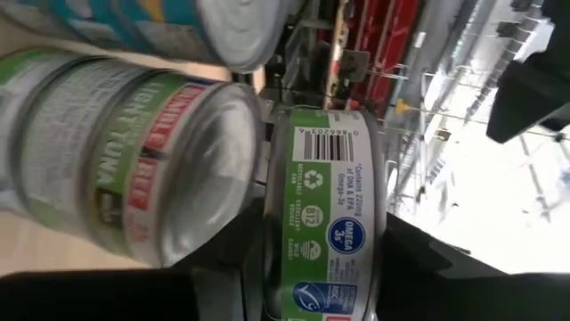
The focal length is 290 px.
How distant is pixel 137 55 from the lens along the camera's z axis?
0.18 m

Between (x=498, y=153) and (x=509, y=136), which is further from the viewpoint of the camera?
(x=498, y=153)

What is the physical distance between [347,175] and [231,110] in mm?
52

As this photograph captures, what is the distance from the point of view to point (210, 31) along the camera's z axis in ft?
0.30

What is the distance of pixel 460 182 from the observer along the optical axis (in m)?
3.71

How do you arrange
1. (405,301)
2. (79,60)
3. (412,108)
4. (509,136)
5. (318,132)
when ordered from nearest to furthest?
(405,301) → (318,132) → (79,60) → (509,136) → (412,108)

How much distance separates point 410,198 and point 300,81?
2.42m

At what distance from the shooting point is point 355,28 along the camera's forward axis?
355.9 centimetres

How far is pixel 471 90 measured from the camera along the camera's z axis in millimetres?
3673

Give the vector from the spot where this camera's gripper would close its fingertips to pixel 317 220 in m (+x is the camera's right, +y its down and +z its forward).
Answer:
(-0.002, -0.003, -0.031)

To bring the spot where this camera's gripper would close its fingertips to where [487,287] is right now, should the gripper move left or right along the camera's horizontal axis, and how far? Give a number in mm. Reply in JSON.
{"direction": "right", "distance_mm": 21}

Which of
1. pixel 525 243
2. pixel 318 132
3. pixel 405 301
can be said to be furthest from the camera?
pixel 525 243

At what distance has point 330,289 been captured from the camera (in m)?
0.08

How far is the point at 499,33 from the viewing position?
319.5cm

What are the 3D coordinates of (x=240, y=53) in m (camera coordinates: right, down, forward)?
(-0.019, -0.044, 0.113)

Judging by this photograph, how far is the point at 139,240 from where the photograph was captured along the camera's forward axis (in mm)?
95

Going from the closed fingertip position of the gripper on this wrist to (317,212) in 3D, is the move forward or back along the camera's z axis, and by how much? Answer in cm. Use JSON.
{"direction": "back", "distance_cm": 3.1}

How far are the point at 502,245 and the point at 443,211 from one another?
92.5cm

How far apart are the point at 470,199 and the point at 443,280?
4.12 metres

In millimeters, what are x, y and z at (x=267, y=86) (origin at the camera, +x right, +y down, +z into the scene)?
(-151, -592, 2234)

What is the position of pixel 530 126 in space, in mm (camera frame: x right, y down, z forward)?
(159, -24, 185)

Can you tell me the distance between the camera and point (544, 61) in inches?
8.08

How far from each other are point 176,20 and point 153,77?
0.095 ft

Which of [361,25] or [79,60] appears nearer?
[79,60]

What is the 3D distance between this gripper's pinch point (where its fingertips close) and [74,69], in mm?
108

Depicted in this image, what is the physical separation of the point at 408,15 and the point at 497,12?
36.02 inches

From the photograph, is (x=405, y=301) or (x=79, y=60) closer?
(x=405, y=301)
